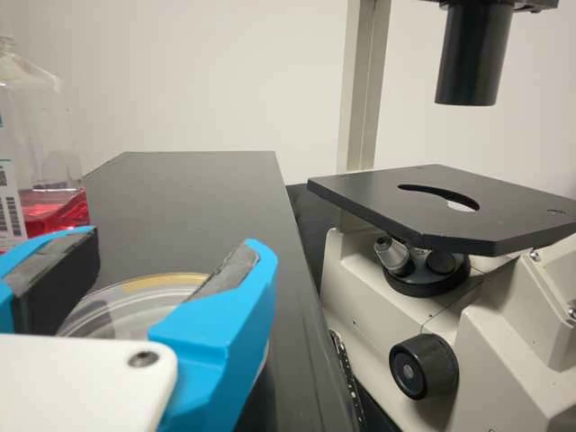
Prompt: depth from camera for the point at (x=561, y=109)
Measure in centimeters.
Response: 94.7 centimeters.

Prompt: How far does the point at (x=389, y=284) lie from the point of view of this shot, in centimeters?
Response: 36.9 centimeters.

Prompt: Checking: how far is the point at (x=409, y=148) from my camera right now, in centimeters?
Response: 101.5 centimeters.

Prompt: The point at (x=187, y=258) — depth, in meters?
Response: 0.276 meters.

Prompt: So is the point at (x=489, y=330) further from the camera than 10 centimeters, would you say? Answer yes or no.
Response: Yes.

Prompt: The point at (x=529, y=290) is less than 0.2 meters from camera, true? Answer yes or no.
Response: No.

